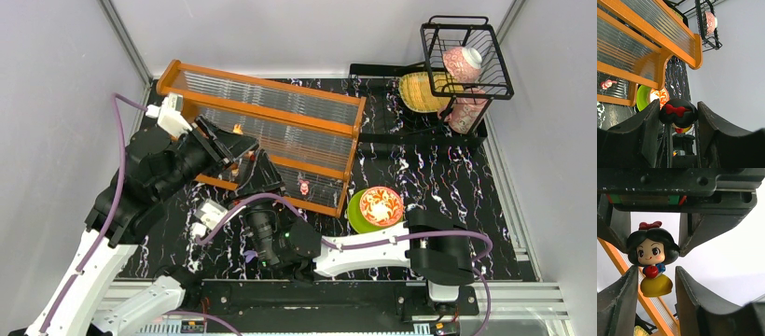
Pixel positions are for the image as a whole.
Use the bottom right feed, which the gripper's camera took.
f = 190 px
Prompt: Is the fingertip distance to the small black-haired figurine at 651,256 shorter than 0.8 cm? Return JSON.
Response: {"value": false}

